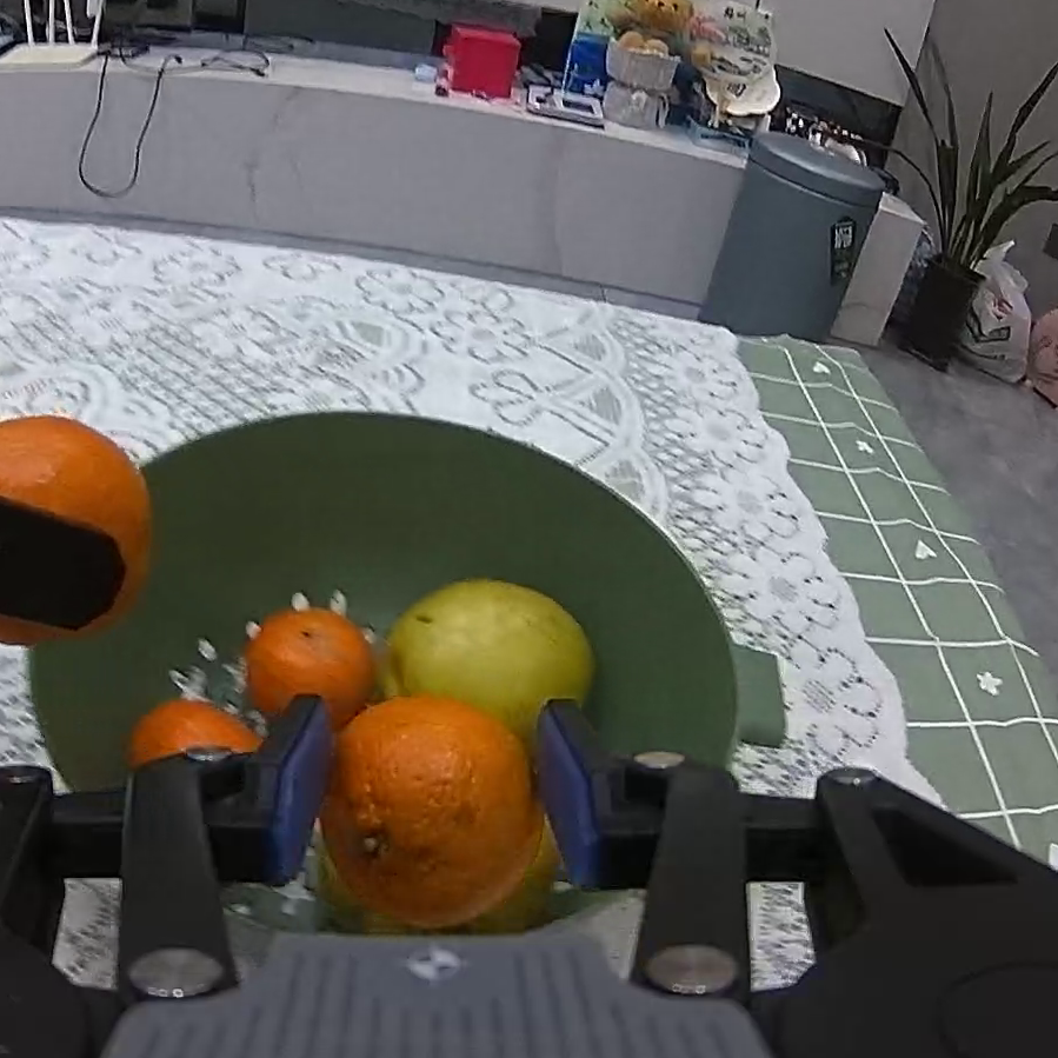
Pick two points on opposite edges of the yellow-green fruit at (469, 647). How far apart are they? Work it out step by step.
Real size ≈ 6.3 cm
Edge pixels: (400, 619), (586, 695)
Apparent size = √((586 - 400)² + (695 - 619)²) = 201 px
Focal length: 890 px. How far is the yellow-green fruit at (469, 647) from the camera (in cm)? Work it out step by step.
Distance from the camera = focal length · real size / apparent size = 890 · 6.3 / 201 = 27.9 cm
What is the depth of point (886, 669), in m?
0.359
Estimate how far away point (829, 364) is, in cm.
59.9
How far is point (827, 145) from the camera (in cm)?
151.8
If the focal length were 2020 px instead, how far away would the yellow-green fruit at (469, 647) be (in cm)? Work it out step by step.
Distance from the camera = focal length · real size / apparent size = 2020 · 6.3 / 201 = 63.3 cm
